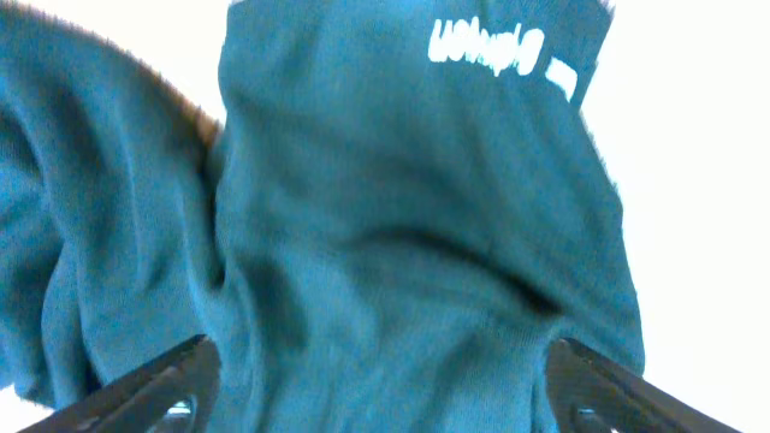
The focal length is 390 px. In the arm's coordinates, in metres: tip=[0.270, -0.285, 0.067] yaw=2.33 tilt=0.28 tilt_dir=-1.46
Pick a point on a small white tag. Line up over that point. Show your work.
Small white tag: pixel (562, 77)
Going straight down, the gripper lands at: (423, 251)
Gap right in the picture ~ 0.048 m
Gap up in the picture ~ 0.071 m
Picture right, in the arm's axes = (cos(yaw), sin(yaw)) = (cos(2.33), sin(2.33)) = (-0.688, 0.725)
Picture up, in the arm's axes = (-sin(yaw), cos(yaw)) = (-0.725, -0.688)
Move = gap right * picture right + gap up * picture up = 0.048 * (-0.688, 0.725) + 0.071 * (-0.725, -0.688) = (-0.084, -0.014) m
Target = tip + move = (0.270, -0.285) + (-0.084, -0.014) = (0.186, -0.299) m
Distance to move = sqrt((-0.084)**2 + (-0.014)**2) = 0.085 m
Lined up already (within 0.02 m)? 0.085 >= 0.02, so no
